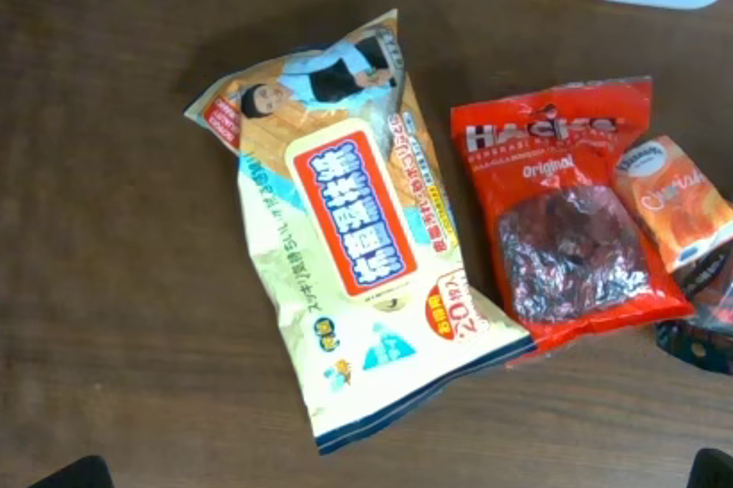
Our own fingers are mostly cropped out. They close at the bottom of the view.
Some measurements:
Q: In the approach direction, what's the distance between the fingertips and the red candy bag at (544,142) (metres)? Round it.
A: About 0.26 m.
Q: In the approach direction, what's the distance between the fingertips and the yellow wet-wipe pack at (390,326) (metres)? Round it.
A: About 0.21 m.
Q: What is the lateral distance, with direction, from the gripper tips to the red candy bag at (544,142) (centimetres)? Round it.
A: 8 cm right.
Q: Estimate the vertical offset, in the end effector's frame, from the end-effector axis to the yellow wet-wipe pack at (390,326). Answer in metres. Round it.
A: 0.10 m down.
